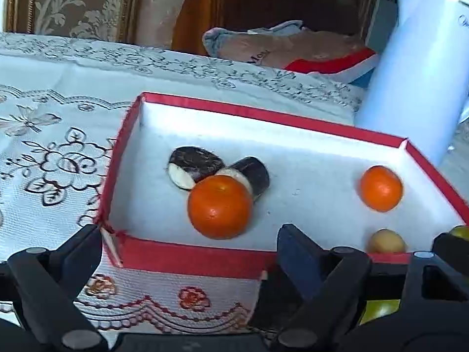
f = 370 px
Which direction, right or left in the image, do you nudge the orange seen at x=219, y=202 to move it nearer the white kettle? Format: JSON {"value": "right"}
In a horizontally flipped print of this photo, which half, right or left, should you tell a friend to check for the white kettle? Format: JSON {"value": "left"}
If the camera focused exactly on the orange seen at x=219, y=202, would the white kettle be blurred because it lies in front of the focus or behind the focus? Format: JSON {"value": "behind the focus"}
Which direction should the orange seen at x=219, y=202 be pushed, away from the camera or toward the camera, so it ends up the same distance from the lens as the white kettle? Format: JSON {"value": "away from the camera"}
